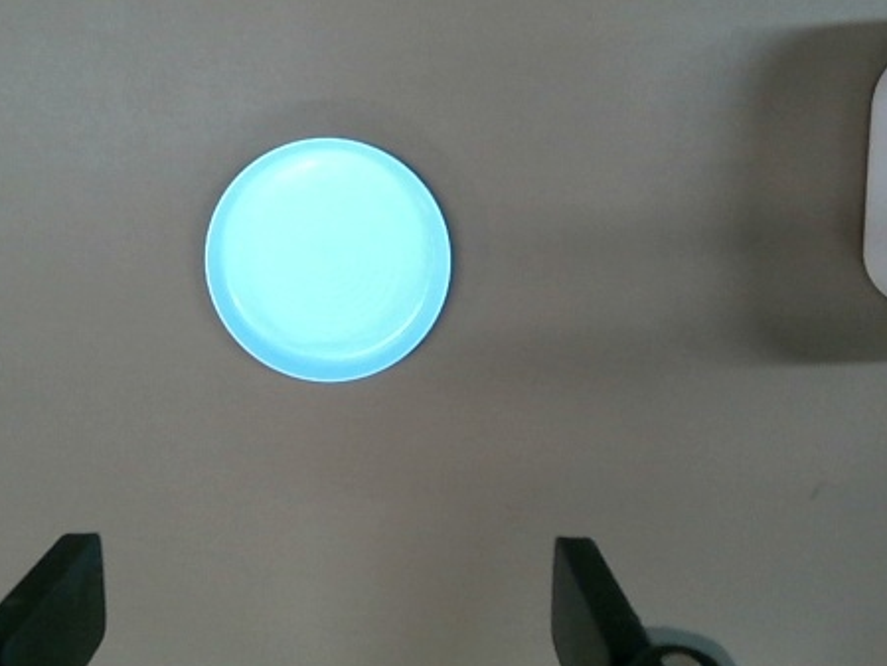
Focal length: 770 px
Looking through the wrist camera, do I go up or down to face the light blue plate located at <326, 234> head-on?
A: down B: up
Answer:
B
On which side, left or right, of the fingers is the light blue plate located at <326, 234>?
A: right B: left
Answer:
B
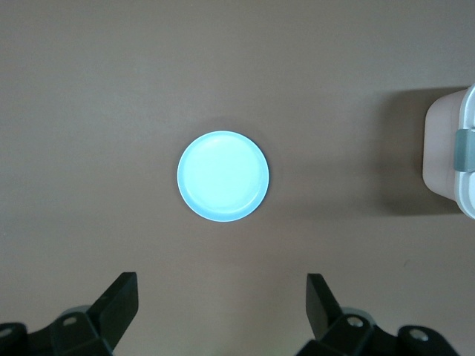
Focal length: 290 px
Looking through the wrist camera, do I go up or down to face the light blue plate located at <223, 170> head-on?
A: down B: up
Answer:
B
